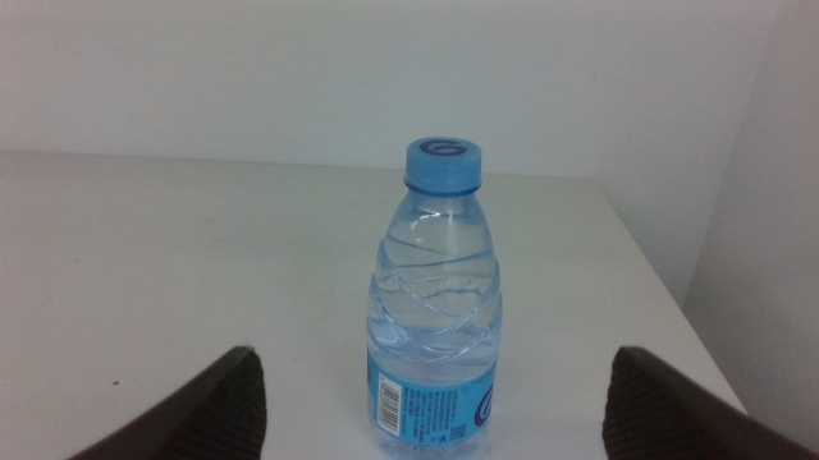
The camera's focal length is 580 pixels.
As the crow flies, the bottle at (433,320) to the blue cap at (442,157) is 0.069 meters.
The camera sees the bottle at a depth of 0.244 meters.
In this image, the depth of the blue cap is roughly 0.229 meters.
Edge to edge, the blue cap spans 0.030 meters.
